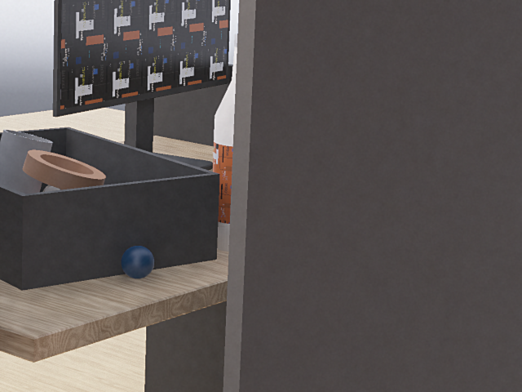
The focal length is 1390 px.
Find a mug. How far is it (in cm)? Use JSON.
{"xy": [15, 158], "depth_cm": 197.6}
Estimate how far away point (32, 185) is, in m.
1.992
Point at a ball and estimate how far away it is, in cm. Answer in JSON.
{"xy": [137, 262], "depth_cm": 177.4}
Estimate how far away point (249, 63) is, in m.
1.292
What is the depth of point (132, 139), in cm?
244.6
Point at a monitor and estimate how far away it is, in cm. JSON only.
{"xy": [137, 57], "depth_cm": 239.2}
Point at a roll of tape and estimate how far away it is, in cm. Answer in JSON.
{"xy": [61, 171], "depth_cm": 183.4}
